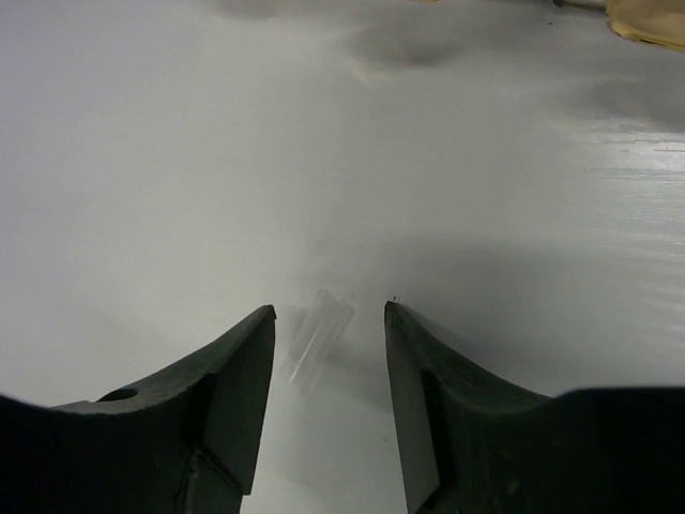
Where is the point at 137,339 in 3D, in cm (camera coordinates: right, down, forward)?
(-11.4, 4.4, 23.2)

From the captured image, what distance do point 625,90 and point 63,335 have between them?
32.0 cm

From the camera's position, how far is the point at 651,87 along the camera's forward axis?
11.1 cm

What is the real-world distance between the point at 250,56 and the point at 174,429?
16.4 cm

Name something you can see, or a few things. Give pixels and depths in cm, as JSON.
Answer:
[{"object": "table", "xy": [162, 161], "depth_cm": 21.5}]

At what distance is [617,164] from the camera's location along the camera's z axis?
11.6 centimetres

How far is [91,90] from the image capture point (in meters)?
0.24

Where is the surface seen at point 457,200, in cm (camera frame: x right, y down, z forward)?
(3.7, -1.9, 13.9)

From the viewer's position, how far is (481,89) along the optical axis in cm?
13.3

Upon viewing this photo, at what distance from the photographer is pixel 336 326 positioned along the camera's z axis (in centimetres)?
16.5

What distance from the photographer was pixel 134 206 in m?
0.23

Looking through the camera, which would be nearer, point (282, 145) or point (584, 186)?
point (584, 186)

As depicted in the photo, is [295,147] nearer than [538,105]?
No

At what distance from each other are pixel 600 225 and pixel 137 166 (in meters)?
0.22

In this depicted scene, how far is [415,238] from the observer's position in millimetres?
146

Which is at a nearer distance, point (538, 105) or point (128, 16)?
point (538, 105)

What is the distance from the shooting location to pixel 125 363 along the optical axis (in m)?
0.24

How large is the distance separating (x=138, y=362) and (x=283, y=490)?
0.11m
